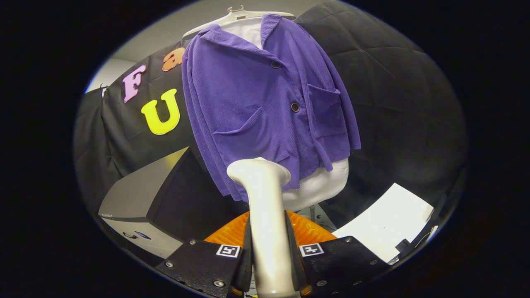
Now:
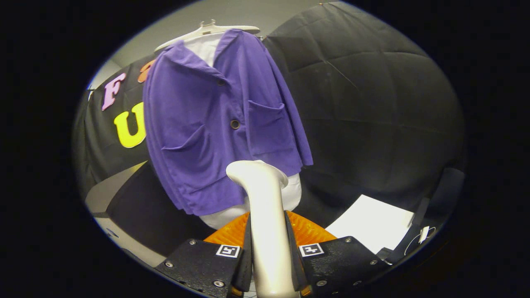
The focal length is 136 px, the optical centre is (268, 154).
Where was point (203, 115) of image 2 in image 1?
[260, 97]
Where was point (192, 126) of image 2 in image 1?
[248, 109]
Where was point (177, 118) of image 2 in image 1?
[230, 101]
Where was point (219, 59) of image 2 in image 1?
[267, 42]
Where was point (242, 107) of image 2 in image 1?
[301, 91]
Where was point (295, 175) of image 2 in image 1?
[345, 159]
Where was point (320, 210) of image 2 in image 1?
[354, 197]
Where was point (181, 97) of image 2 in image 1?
[232, 79]
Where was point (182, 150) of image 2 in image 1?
[238, 133]
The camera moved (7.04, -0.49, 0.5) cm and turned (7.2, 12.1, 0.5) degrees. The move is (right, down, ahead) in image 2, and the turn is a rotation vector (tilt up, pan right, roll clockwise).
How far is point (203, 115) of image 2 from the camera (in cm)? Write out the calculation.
In image 1: (260, 97)
Lens distortion: too large to triangulate
Estimated depth ≈ 27.4 cm
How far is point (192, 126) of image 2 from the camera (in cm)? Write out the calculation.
In image 1: (248, 109)
Lens distortion: too large to triangulate
Estimated depth ≈ 27.2 cm
